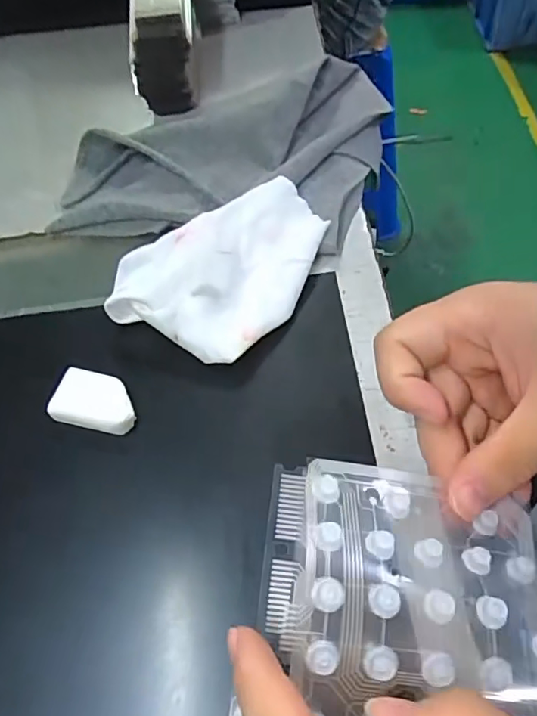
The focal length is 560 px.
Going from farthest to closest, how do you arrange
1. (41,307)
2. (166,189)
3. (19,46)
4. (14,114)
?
(19,46) > (14,114) > (166,189) > (41,307)

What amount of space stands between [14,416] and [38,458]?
2.8cm

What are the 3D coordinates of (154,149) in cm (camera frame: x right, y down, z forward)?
(-6.8, -12.4, 34.5)

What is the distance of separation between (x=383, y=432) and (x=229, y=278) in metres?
0.11

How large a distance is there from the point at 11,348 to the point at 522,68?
2.30 metres

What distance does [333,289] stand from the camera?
298mm

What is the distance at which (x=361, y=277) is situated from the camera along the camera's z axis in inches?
11.89

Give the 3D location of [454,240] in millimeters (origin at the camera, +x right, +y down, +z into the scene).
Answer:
(507, -315, 1531)

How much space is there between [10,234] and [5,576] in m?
0.21

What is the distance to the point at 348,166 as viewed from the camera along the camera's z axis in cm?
35.1

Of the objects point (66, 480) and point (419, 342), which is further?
point (66, 480)

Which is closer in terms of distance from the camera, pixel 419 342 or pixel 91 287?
pixel 419 342

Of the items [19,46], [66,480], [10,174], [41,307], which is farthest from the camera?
[19,46]

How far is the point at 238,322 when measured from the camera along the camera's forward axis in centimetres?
27.6

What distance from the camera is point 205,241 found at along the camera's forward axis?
0.29 meters

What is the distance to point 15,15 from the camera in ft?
1.53

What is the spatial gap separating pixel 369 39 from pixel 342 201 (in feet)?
3.16

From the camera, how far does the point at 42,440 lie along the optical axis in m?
0.26

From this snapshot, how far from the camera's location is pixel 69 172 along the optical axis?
14.83 inches

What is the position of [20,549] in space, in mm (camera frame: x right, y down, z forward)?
(-107, 83, 240)

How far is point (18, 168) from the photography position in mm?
391

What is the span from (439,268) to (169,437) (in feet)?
4.56

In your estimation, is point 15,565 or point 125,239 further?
point 125,239
